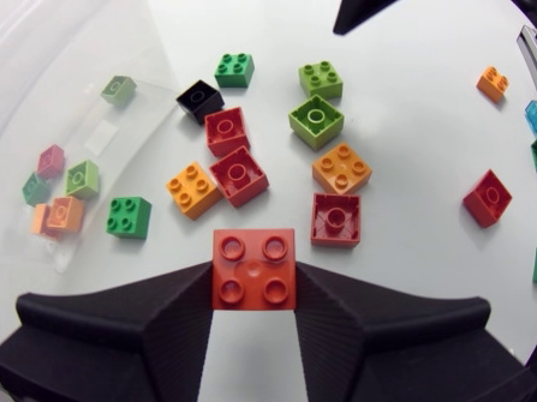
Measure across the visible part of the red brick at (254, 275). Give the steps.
Physical size: about 3.1 cm
Edge pixels: (254, 229), (254, 310)
Size in pixels = 310 - 229 = 81 px
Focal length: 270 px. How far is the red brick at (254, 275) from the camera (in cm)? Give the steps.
Depth = focal length * physical size / size in pixels = 270 * 3.1 / 81 = 10.3 cm
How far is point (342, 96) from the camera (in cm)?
22.9
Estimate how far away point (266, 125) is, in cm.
23.2
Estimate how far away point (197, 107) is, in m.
0.237
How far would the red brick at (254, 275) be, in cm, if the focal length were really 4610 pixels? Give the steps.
Depth = focal length * physical size / size in pixels = 4610 * 3.1 / 81 = 176.4 cm
